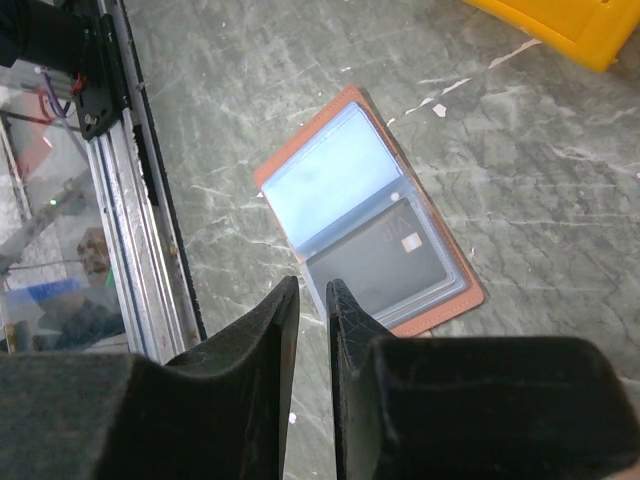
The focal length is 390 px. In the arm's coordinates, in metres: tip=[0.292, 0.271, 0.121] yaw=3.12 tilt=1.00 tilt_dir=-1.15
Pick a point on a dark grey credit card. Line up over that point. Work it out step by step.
Dark grey credit card: at (387, 262)
Going straight down, the gripper lands at: (414, 263)
Offset right in the picture ≈ -0.017 m
Offset up in the picture ≈ 0.000 m
Picture right, in the arm's axes = (cos(yaw), sin(yaw)) = (cos(3.12), sin(3.12)) = (-1.000, 0.022)
Picture up, in the arm's axes = (-sin(yaw), cos(yaw)) = (-0.022, -1.000)
Move = offset right × picture right + offset up × picture up = -0.017 × (-1.000, 0.022) + 0.000 × (-0.022, -1.000) = (0.017, 0.000) m
Goal = tip + move = (0.292, 0.271) + (0.017, 0.000) = (0.309, 0.271) m
Length of the move = √(0.017² + 0.000²) = 0.017 m
Lined up to begin with (within 0.02 m)? 0.017 < 0.02, so yes
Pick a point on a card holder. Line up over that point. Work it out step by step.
Card holder: at (358, 222)
Going straight down, the gripper lands at: (414, 263)
Offset right in the picture ≈ -0.039 m
Offset up in the picture ≈ 0.024 m
Picture right, in the arm's axes = (cos(yaw), sin(yaw)) = (cos(3.12), sin(3.12)) = (-1.000, 0.022)
Picture up, in the arm's axes = (-sin(yaw), cos(yaw)) = (-0.022, -1.000)
Move = offset right × picture right + offset up × picture up = -0.039 × (-1.000, 0.022) + 0.024 × (-0.022, -1.000) = (0.038, -0.025) m
Goal = tip + move = (0.292, 0.271) + (0.038, -0.025) = (0.330, 0.246) m
Length of the move = √(0.038² + (-0.025)²) = 0.045 m
Lined up to begin with (within 0.02 m)? 0.045 ≥ 0.02, so no
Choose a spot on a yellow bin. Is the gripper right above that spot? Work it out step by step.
Yellow bin: at (587, 30)
Going straight down, the gripper lands at: (414, 263)
Offset right in the picture ≈ 0.085 m
Offset up in the picture ≈ 0.102 m
Picture right, in the arm's axes = (cos(yaw), sin(yaw)) = (cos(3.12), sin(3.12)) = (-1.000, 0.022)
Picture up, in the arm's axes = (-sin(yaw), cos(yaw)) = (-0.022, -1.000)
Move = offset right × picture right + offset up × picture up = 0.085 × (-1.000, 0.022) + 0.102 × (-0.022, -1.000) = (-0.087, -0.100) m
Goal = tip + move = (0.292, 0.271) + (-0.087, -0.100) = (0.205, 0.171) m
Length of the move = √((-0.087)² + (-0.100)²) = 0.133 m
Lined up (within 0.02 m)? 0.133 ≥ 0.02, so no
